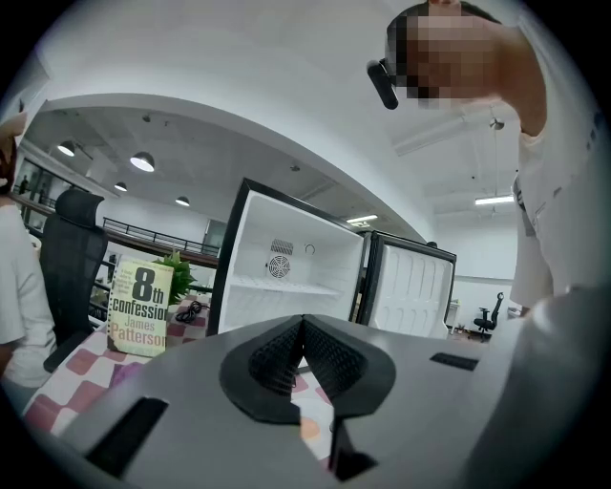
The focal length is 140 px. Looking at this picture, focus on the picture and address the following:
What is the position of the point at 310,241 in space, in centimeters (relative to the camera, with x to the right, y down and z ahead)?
(3.2, -1.8, 58.9)

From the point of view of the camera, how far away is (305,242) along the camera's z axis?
1.920 feet

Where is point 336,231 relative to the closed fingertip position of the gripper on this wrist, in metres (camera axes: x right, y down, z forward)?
(0.091, -0.095, 0.311)

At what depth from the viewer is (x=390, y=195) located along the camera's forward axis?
2.09 metres

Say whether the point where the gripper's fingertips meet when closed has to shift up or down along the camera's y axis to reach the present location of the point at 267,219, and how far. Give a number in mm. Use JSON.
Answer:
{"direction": "up", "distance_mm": 130}

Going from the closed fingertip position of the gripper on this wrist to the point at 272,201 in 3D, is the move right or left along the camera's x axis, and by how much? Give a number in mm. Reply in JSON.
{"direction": "left", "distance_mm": 74}

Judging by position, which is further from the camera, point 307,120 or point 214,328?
point 307,120

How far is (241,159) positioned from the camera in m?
2.62

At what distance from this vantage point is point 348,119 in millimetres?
1634

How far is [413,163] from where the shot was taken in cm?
234.7

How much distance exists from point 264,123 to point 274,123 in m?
0.10

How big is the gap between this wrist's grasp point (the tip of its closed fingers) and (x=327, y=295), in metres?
0.44

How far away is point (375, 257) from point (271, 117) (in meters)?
1.48

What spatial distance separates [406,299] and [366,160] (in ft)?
6.60

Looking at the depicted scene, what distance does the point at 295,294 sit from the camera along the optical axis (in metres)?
0.57

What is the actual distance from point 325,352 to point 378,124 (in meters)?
3.15

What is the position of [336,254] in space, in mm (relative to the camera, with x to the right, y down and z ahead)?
(125, 34, 530)

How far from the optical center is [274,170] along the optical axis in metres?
2.95

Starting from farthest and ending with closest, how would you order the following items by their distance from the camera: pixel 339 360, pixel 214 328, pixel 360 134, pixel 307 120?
1. pixel 360 134
2. pixel 307 120
3. pixel 214 328
4. pixel 339 360

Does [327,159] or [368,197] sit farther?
[368,197]

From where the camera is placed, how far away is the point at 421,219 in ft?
9.50

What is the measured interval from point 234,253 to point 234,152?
122.74 inches

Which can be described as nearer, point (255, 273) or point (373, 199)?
point (255, 273)

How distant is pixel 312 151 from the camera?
1293mm

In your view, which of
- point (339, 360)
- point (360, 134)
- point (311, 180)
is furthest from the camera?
point (311, 180)

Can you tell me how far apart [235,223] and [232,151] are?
3086mm

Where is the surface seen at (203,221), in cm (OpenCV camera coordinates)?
(-372.9, -92.3, 478.2)
